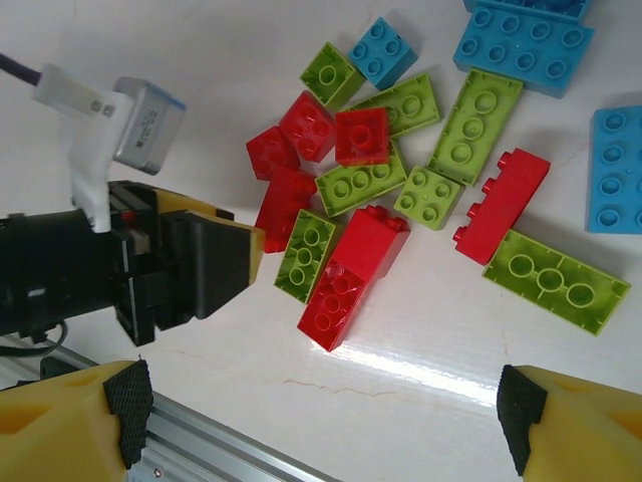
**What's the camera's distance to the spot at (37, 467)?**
5.9 cm

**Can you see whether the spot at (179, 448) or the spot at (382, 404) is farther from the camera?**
the spot at (179, 448)

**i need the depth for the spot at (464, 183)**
23.8 cm

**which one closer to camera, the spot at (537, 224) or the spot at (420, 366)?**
the spot at (537, 224)

